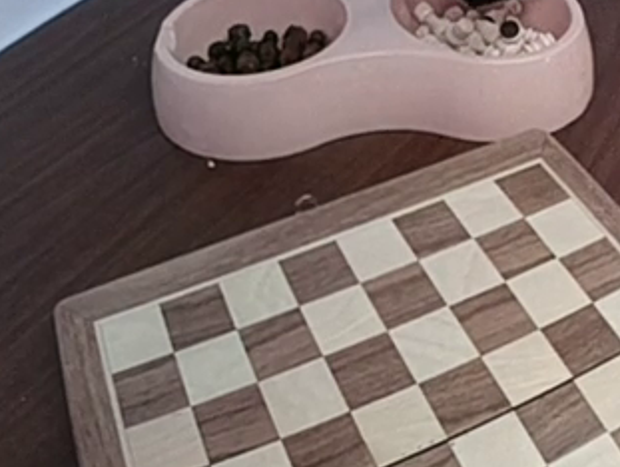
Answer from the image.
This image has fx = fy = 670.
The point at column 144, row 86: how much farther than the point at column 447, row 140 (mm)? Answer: 76
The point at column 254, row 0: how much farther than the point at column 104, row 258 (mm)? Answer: 99
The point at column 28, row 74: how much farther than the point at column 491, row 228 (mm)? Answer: 193
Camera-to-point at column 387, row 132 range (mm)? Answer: 417
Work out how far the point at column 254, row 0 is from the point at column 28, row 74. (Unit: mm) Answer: 204
